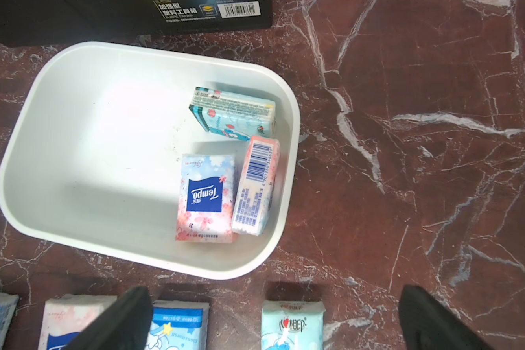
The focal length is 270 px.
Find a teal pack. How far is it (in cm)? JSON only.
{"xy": [292, 321], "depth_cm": 21.6}
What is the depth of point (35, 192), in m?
0.236
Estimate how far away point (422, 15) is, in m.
0.305
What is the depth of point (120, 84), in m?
0.291
